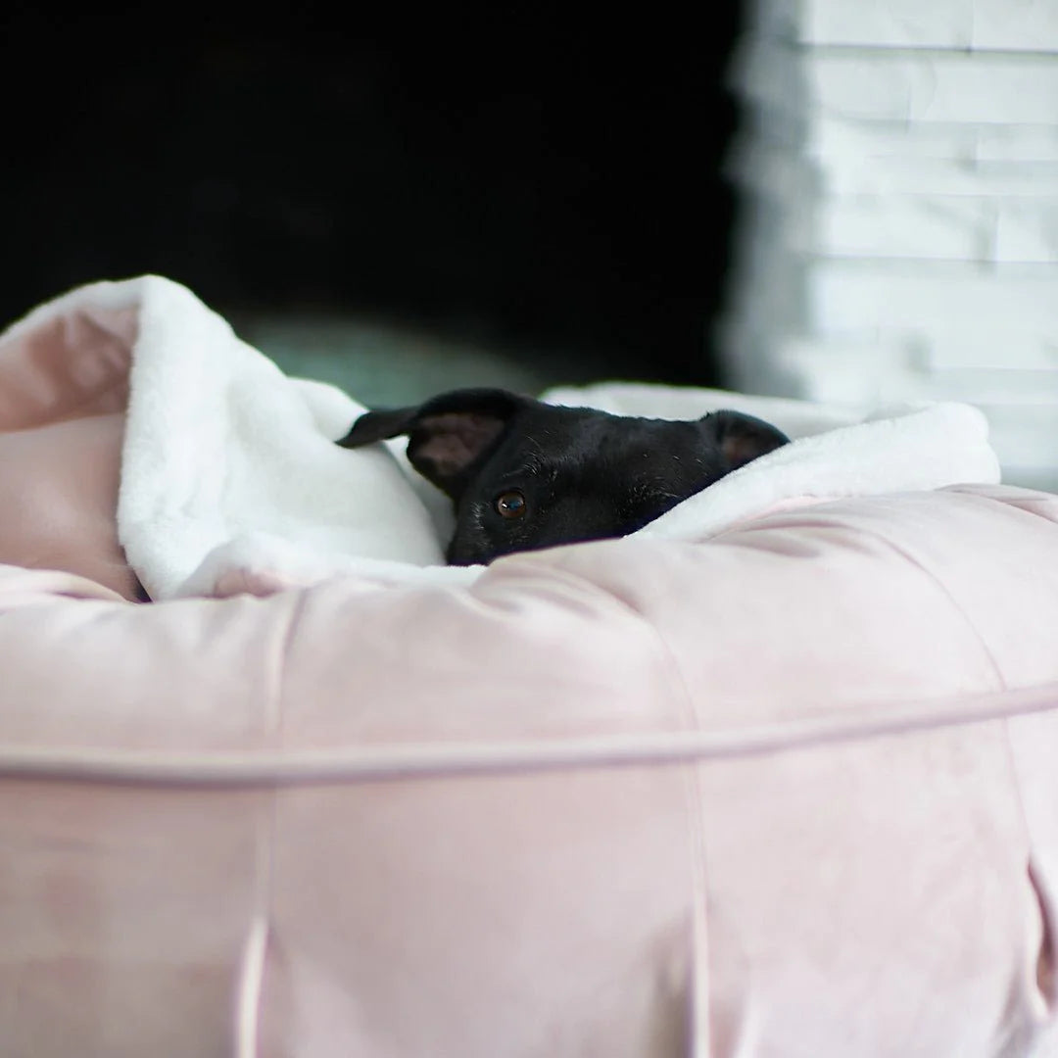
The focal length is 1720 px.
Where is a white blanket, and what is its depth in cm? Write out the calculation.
Location: (386, 520)
Edges: (127, 454), (993, 468)
Apparent span = sqrt((993 - 127)**2 + (468 - 454)**2) = 866 px
True span ~ 42.0 cm
Depth = focal length * true span / apparent span = 1720 * 42.0 / 866 = 83.4 cm
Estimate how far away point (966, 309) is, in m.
1.197
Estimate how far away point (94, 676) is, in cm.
57.6
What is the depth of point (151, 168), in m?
1.209
